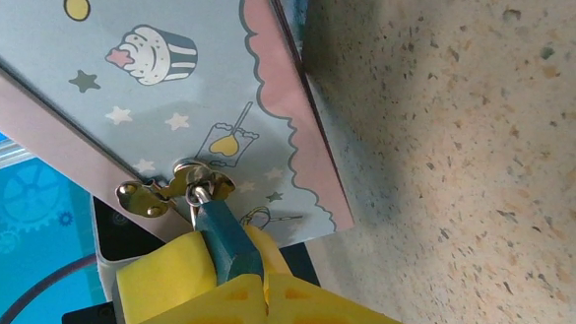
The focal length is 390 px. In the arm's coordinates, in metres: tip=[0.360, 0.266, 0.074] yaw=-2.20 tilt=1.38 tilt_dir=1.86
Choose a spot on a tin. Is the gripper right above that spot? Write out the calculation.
Tin: pixel (94, 20)
Spot straight below the gripper: (512, 210)
Gap right in the picture ≈ -0.066 m
Gap up in the picture ≈ 0.026 m
Picture right, in the arm's axes = (cos(yaw), sin(yaw)) = (cos(-2.20), sin(-2.20)) = (-0.589, -0.808)
Picture up, in the arm's axes = (-sin(yaw), cos(yaw)) = (0.808, -0.589)
Move = gap right × picture right + gap up × picture up = -0.066 × (-0.589, -0.808) + 0.026 × (0.808, -0.589) = (0.060, 0.038) m
Target = tip + move = (0.360, 0.266) + (0.060, 0.038) = (0.420, 0.304) m
Length of the move = √(0.060² + 0.038²) = 0.071 m
Lined up (within 0.02 m)? 0.071 ≥ 0.02, so no
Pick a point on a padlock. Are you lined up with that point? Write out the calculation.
Padlock: pixel (224, 236)
Spot straight below the gripper: (512, 210)
Gap right in the picture ≈ -0.017 m
Gap up in the picture ≈ -0.006 m
Picture right, in the arm's axes = (cos(yaw), sin(yaw)) = (cos(-2.20), sin(-2.20)) = (-0.589, -0.808)
Picture up, in the arm's axes = (-sin(yaw), cos(yaw)) = (0.808, -0.589)
Move = gap right × picture right + gap up × picture up = -0.017 × (-0.589, -0.808) + (-0.006) × (0.808, -0.589) = (0.005, 0.017) m
Target = tip + move = (0.360, 0.266) + (0.005, 0.017) = (0.365, 0.283) m
Length of the move = √(0.005² + 0.017²) = 0.018 m
Lined up (within 0.02 m)? 0.018 < 0.02, so yes
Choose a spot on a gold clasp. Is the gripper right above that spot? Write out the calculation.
Gold clasp: pixel (167, 189)
Spot straight below the gripper: (512, 210)
Gap right in the picture ≈ -0.037 m
Gap up in the picture ≈ -0.023 m (as if seen from straight overhead; perspective puts the point's pixel above the landing spot)
Picture right, in the arm's axes = (cos(yaw), sin(yaw)) = (cos(-2.20), sin(-2.20)) = (-0.589, -0.808)
Picture up, in the arm's axes = (-sin(yaw), cos(yaw)) = (0.808, -0.589)
Move = gap right × picture right + gap up × picture up = -0.037 × (-0.589, -0.808) + (-0.023) × (0.808, -0.589) = (0.003, 0.043) m
Target = tip + move = (0.360, 0.266) + (0.003, 0.043) = (0.363, 0.309) m
Length of the move = √(0.003² + 0.043²) = 0.043 m
Lined up (within 0.02 m)? 0.043 ≥ 0.02, so no
